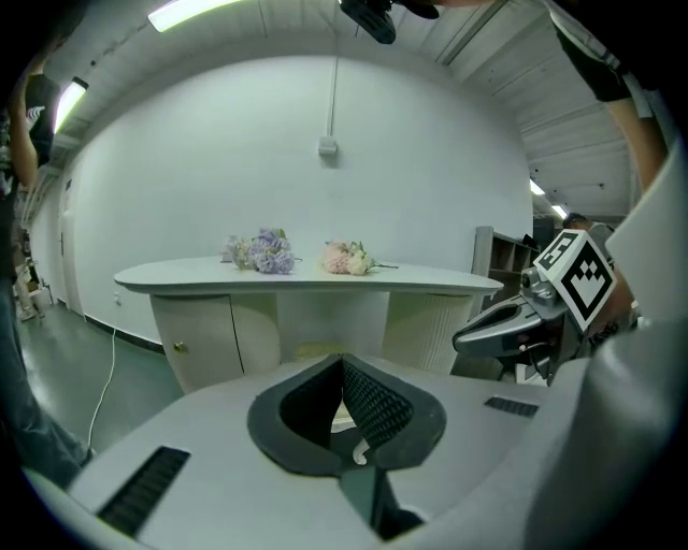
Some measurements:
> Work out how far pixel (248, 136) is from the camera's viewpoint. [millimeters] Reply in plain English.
In this image, the depth of pixel (248, 136) is roughly 620 mm.
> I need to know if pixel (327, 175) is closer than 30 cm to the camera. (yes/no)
No.
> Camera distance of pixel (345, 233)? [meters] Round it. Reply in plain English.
The distance from the camera to pixel (345, 233) is 0.78 m.
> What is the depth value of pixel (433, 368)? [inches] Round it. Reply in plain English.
Seen from the camera, pixel (433, 368) lies at a depth of 17 in.
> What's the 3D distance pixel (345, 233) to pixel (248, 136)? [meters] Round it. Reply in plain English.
The 3D distance between pixel (345, 233) and pixel (248, 136) comes to 0.74 m.
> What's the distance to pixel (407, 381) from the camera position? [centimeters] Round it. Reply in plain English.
The depth of pixel (407, 381) is 6 cm.
